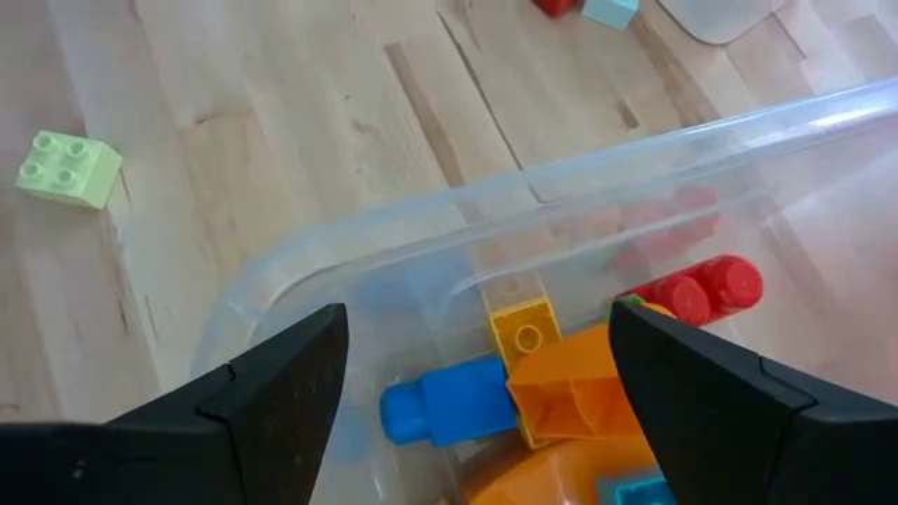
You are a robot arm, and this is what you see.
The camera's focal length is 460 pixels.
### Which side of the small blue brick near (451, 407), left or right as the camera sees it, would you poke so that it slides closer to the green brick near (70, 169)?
right

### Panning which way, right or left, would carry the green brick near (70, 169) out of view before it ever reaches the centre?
right

